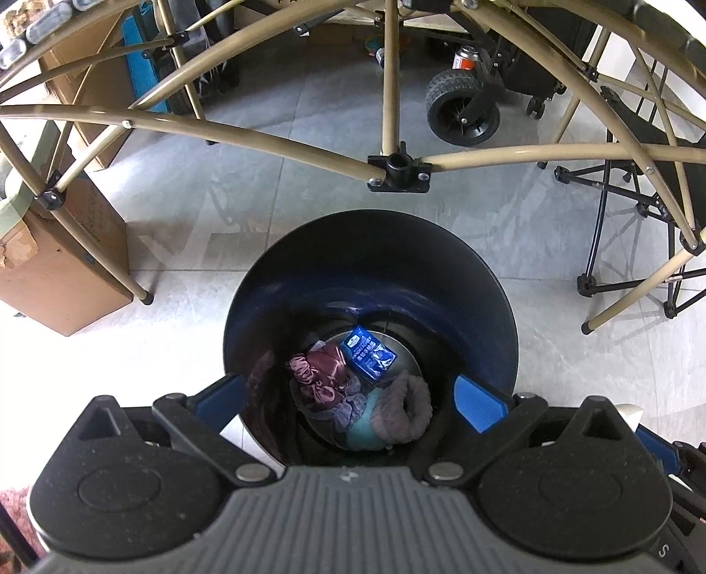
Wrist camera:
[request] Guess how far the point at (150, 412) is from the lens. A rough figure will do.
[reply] 8 centimeters.
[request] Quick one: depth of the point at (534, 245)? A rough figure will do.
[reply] 59 centimeters.
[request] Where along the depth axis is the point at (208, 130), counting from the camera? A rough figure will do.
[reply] 20 centimeters.
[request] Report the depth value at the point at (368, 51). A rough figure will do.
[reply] 90 centimeters.
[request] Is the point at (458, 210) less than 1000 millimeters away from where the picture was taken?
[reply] Yes.
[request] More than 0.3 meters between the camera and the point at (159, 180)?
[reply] Yes.
